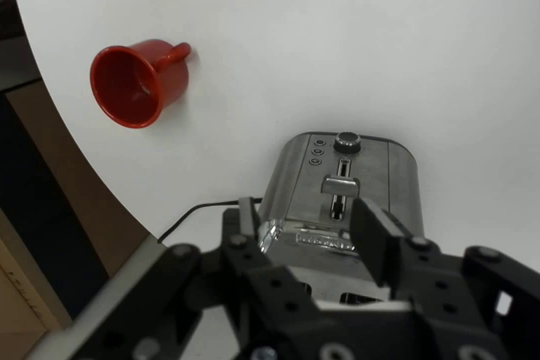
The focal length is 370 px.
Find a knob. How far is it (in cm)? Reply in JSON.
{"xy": [347, 145], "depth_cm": 38.0}
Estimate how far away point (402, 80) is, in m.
0.384
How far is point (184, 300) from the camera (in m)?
0.105
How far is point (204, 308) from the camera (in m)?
0.117
